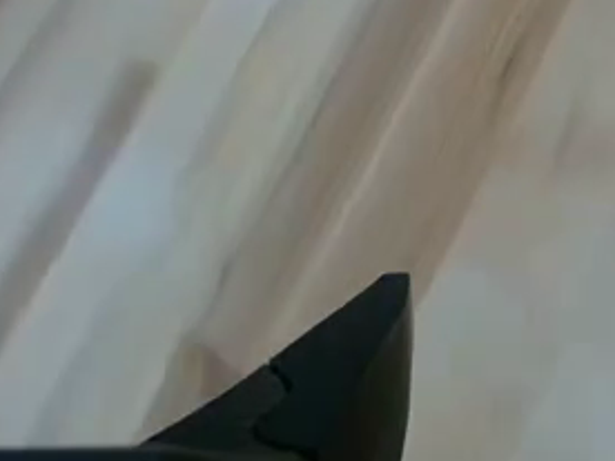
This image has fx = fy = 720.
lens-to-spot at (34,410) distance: 310 millimetres.
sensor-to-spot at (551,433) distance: 173 millimetres.
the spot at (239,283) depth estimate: 263 millimetres.
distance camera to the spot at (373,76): 256 millimetres.
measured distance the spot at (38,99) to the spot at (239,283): 203 millimetres.
